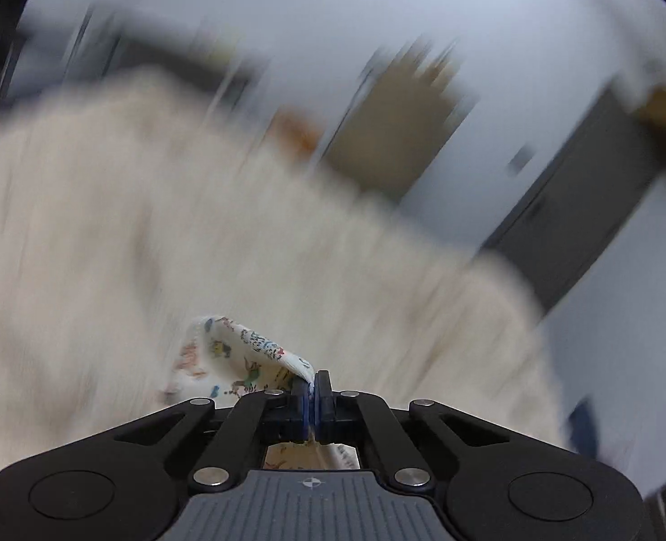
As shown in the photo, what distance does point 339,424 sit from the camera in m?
0.09

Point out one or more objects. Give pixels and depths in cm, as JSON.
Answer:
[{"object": "small round emblem", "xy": [310, 482], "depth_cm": 5.8}, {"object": "dark grey door", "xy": [567, 213], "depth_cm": 201.7}]

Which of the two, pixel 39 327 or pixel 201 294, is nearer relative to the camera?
pixel 39 327

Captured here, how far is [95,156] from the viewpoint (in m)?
0.59

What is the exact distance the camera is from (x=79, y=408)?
0.725 ft

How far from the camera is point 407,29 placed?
1.53 meters

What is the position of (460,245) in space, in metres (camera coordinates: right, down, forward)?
(0.837, -0.179, 2.136)

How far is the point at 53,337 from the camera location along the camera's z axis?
251 millimetres

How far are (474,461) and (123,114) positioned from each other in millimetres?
1073

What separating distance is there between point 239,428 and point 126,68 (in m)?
2.18

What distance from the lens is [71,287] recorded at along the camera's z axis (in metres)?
0.33

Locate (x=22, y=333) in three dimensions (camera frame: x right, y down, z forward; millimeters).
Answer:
(-308, 54, 227)

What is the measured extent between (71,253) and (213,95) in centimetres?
140.9

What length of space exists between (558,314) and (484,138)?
4.932ft

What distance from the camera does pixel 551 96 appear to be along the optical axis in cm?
166.8

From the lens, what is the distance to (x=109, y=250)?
0.43 meters

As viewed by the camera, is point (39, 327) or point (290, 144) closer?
point (39, 327)

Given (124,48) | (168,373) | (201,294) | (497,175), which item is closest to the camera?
(168,373)
